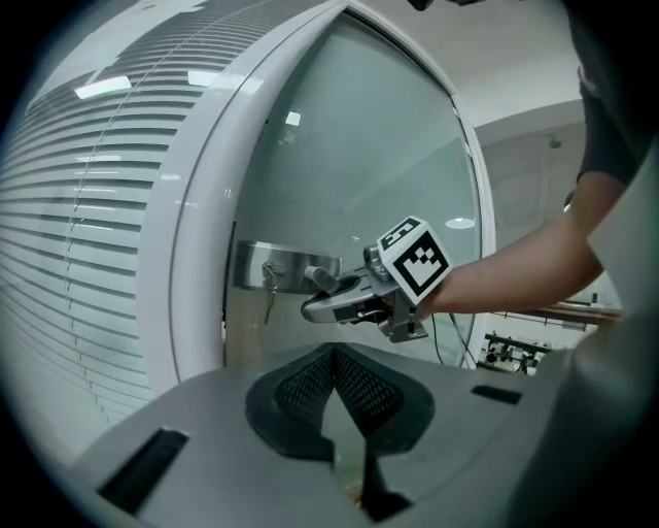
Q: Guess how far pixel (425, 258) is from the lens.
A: Roughly 14.6 centimeters.
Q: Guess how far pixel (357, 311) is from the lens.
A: Roughly 18.1 centimeters.
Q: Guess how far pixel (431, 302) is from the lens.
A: Roughly 18.5 centimeters.
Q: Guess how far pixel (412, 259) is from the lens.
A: Roughly 14.6 centimeters.
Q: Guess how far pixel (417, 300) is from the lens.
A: Roughly 14.9 centimeters.
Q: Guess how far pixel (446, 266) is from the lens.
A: Roughly 14.5 centimeters.
